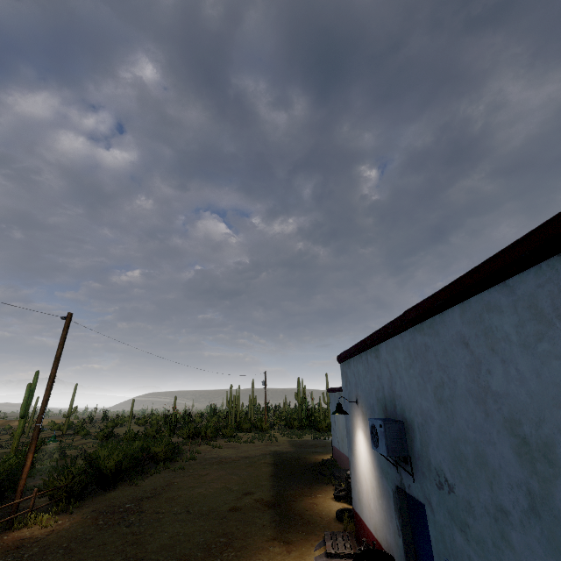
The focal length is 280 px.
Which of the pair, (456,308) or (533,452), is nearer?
(533,452)

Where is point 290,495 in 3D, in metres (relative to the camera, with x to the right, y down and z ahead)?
(0.42, 8.89, 11.59)

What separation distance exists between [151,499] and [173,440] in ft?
88.3

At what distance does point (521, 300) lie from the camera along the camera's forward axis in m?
2.64

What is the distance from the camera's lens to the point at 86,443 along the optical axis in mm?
39469

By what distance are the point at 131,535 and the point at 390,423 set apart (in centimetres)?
898

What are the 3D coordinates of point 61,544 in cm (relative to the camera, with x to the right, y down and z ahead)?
(-636, 768, 816)

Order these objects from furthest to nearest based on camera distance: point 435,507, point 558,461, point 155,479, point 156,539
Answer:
point 155,479, point 156,539, point 435,507, point 558,461

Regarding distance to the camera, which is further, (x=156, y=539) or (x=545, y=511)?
(x=156, y=539)

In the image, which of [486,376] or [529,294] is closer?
[529,294]

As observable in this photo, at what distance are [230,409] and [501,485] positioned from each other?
52.4m

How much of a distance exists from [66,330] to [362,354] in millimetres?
12456

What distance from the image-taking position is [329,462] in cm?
1738

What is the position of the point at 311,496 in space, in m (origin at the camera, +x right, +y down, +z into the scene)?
(1.28, 8.88, 11.53)

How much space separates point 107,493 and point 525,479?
55.2 feet

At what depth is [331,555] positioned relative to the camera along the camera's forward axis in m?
7.18

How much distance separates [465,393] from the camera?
11.1 ft

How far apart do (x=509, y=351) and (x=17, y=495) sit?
15216mm

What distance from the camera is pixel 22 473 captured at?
400 inches

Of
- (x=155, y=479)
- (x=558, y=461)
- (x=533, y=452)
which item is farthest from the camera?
(x=155, y=479)

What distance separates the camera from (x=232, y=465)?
57.6ft

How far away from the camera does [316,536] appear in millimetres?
8164

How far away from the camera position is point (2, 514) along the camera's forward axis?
11.3 metres
